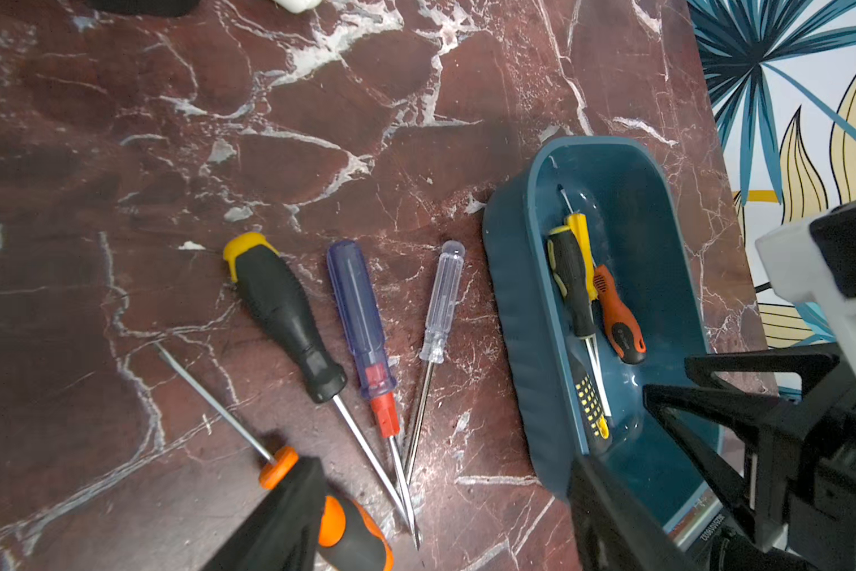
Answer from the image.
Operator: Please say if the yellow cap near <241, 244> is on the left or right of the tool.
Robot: left
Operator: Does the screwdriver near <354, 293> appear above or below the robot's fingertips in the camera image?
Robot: Above
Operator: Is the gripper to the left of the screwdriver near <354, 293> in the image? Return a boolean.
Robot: False
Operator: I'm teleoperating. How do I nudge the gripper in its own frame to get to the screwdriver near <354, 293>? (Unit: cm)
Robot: left 5.0; down 2.4; forward 11.5
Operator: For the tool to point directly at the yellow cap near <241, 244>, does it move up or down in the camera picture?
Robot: up
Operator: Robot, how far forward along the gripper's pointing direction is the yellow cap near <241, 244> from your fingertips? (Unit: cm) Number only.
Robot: 9.8
